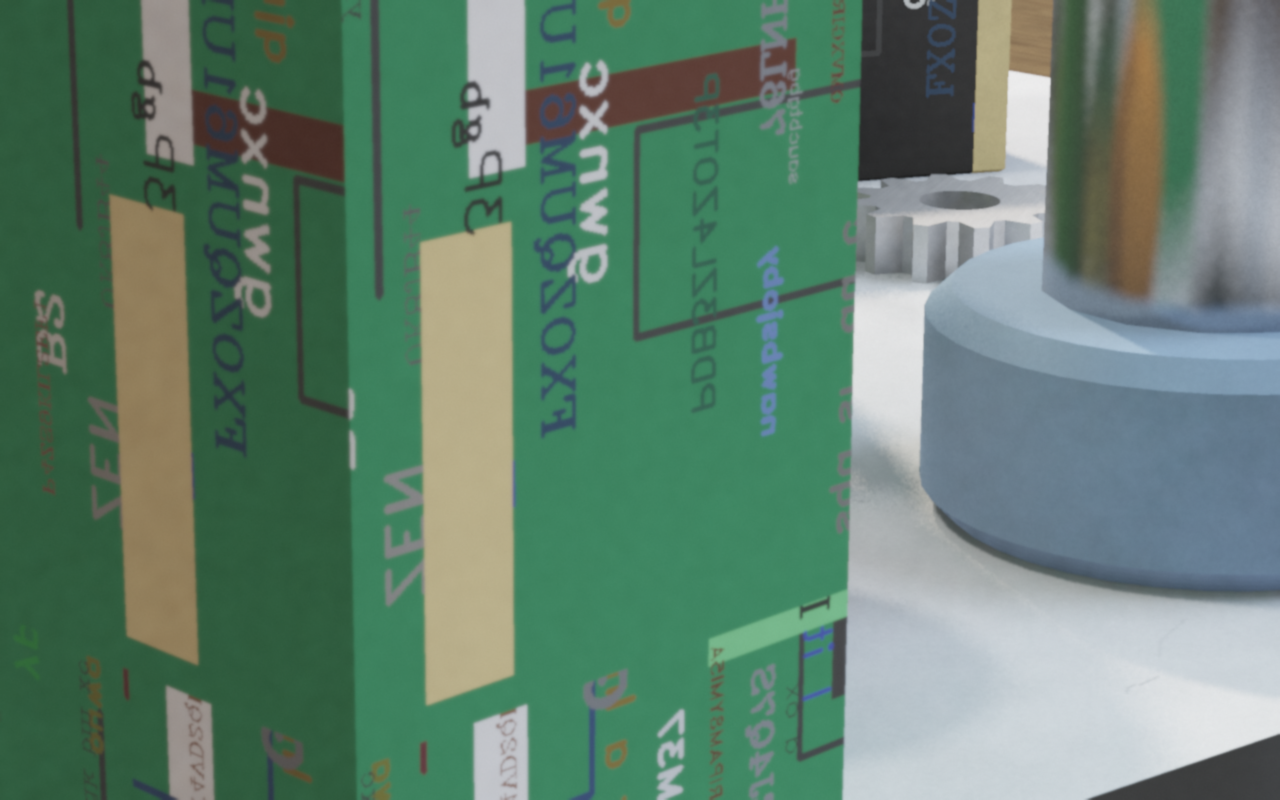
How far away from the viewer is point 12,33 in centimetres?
29.8

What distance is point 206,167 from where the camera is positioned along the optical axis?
283 mm

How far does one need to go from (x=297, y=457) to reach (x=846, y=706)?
19.2 centimetres

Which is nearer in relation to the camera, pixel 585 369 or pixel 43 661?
pixel 585 369

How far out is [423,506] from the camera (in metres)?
0.284

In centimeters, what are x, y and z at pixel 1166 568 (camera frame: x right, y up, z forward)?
(7.6, -2.4, 50.3)

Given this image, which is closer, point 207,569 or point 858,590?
point 207,569

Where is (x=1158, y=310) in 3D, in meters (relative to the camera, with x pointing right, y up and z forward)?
(0.076, 0.013, 0.512)

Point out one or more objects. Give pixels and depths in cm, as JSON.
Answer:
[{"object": "gear", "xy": [942, 223], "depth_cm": 67.2}]

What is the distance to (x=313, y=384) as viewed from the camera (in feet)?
0.915

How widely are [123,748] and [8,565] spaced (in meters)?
0.021

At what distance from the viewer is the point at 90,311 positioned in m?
0.299

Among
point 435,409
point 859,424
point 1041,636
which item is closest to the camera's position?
point 435,409

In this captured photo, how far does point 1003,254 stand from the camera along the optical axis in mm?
554

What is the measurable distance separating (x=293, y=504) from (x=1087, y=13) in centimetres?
25.2

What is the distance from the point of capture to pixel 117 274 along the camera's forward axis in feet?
0.967

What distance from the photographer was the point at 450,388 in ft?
0.931

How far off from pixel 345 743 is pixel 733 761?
0.047 meters
